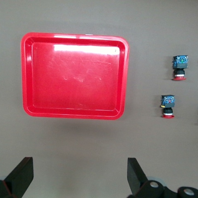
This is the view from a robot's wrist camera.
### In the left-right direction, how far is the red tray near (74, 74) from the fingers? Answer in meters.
left 0.043 m

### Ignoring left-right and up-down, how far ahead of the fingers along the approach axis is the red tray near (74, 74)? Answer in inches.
roughly 14.7 in

